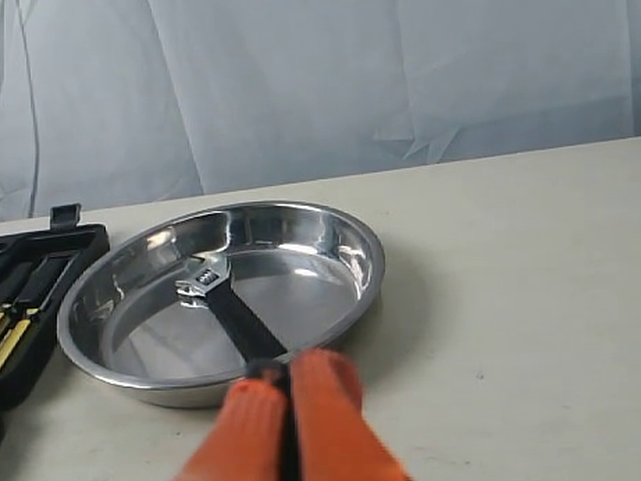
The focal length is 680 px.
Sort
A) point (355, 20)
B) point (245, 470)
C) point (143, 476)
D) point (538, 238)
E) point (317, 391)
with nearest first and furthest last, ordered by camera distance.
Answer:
point (245, 470), point (317, 391), point (143, 476), point (538, 238), point (355, 20)

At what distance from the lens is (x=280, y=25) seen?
2.277ft

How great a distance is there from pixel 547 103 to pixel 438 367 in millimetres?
388

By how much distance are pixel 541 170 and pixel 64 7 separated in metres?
0.503

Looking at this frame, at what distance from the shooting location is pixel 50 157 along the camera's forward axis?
788 millimetres

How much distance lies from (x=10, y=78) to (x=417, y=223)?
1.589 ft

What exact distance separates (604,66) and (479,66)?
118 millimetres

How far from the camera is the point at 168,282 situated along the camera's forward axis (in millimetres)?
558

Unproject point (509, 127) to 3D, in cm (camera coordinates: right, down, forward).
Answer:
(19.6, -11.8, 71.9)

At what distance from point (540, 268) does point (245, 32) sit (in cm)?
39.0

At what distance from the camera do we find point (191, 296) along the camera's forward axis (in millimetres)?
539

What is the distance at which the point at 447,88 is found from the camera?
2.318 ft

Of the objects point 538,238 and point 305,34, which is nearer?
point 538,238

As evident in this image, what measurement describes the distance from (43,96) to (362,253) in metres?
0.459

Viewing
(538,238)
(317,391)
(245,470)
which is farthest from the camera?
(538,238)

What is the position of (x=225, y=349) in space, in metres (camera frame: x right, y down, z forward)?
(-0.066, 0.076, 0.479)

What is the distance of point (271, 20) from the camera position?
692 millimetres

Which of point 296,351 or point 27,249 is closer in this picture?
point 296,351

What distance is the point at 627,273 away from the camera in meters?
0.474

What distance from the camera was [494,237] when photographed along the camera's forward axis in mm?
540

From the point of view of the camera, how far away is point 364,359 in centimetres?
43.9

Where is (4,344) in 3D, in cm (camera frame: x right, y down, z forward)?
(-22.6, 7.4, 48.7)

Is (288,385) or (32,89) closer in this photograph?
(288,385)
